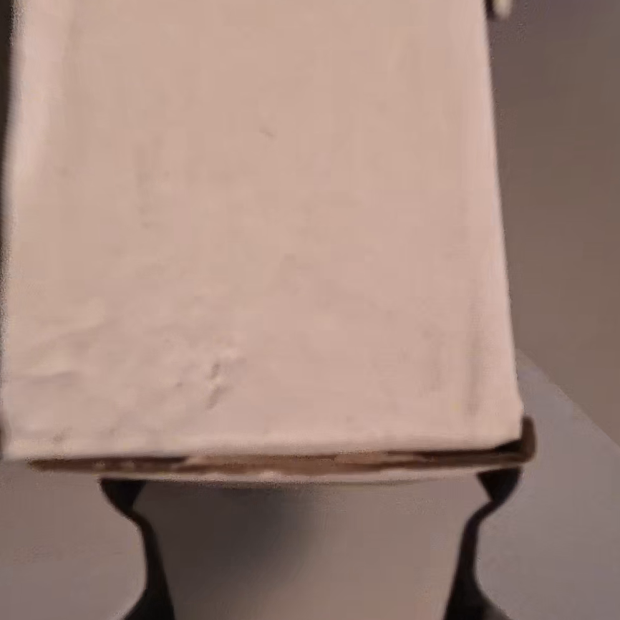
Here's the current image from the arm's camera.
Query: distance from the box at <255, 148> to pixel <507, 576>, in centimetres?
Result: Looks like 6.0 centimetres.
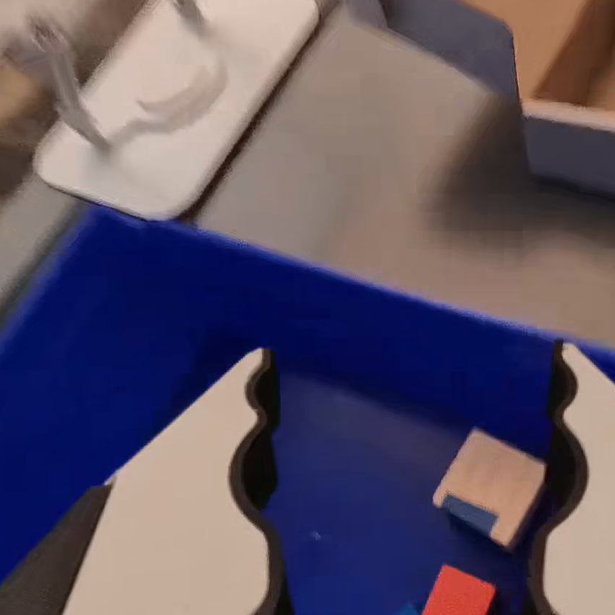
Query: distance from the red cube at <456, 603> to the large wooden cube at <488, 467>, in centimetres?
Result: Looks like 6.0 centimetres.
